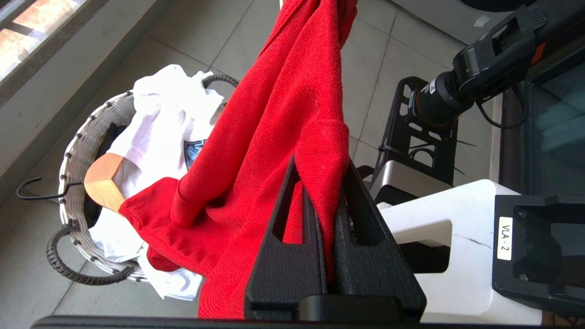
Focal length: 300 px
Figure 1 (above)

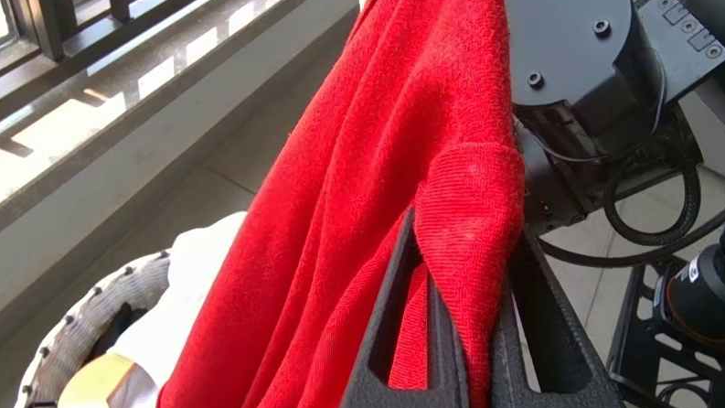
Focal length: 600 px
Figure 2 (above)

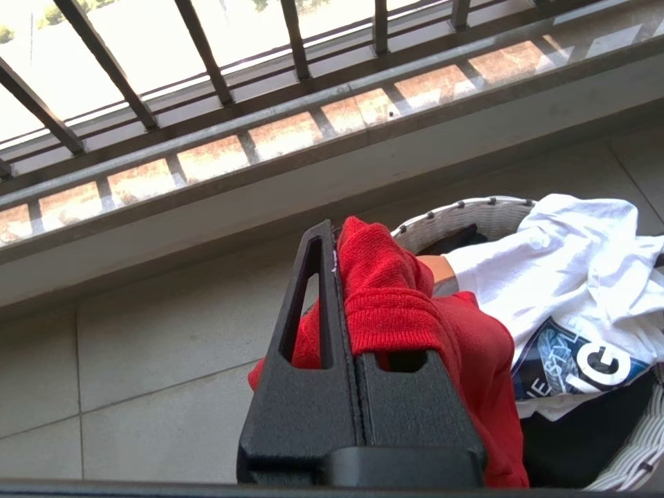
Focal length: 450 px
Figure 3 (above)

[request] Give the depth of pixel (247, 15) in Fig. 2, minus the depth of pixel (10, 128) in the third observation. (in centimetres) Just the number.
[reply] 46.0
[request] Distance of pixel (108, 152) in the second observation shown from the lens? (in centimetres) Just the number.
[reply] 96.3
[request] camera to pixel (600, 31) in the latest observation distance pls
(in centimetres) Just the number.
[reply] 77.5
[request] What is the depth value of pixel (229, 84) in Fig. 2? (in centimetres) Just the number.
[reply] 121.0
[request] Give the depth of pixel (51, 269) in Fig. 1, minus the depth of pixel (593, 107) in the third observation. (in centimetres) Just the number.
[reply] -17.1
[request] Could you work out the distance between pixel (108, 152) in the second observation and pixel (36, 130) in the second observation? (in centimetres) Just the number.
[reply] 11.2
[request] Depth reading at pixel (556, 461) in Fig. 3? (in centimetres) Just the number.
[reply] 49.0
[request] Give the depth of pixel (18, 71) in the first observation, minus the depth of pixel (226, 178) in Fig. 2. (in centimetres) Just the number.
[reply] -64.1
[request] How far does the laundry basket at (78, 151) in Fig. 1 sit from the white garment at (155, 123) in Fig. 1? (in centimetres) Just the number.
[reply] 14.3
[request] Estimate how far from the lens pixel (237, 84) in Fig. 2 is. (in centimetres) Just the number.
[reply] 123.3
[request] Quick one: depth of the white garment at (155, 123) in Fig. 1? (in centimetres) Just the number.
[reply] 57.7
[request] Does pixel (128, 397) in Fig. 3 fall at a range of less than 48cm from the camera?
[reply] no
